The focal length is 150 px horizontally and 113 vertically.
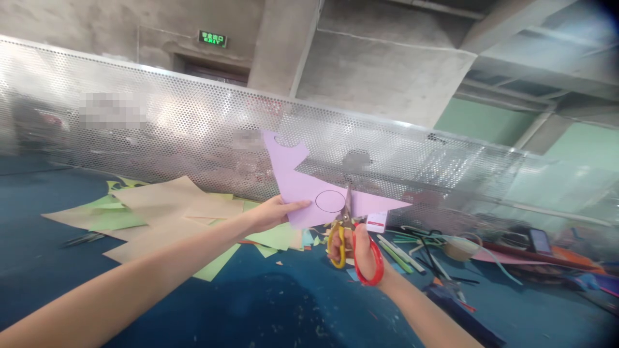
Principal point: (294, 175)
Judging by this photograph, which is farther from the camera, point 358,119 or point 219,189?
point 358,119

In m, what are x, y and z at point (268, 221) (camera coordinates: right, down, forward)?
(-0.045, 0.104, 0.260)

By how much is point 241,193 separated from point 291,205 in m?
0.394

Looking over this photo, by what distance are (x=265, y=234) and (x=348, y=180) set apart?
0.814 m

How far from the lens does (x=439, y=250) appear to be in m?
0.527

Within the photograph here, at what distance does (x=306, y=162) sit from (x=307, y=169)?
0.066 metres

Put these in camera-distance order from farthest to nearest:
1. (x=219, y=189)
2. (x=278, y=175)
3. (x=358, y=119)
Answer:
1. (x=358, y=119)
2. (x=219, y=189)
3. (x=278, y=175)

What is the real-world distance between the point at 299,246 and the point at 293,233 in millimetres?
50

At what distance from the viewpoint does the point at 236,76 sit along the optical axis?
6.329 feet

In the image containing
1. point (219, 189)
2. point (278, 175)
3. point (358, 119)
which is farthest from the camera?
point (358, 119)

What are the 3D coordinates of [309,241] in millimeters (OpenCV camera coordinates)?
(37, 233, 412)

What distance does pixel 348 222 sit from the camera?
10.61 inches

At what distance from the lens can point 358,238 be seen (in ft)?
0.718

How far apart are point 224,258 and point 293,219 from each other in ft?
0.603

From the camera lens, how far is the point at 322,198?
0.296 m

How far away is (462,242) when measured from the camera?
0.481m

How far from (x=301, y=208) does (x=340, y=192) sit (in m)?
0.086

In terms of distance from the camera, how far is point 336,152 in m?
1.005

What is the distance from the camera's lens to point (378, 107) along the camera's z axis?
1.947 meters

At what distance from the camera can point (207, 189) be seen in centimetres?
59.8

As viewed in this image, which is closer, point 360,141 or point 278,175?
point 278,175

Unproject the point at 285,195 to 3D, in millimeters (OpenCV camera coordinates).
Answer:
(-20, 49, 292)
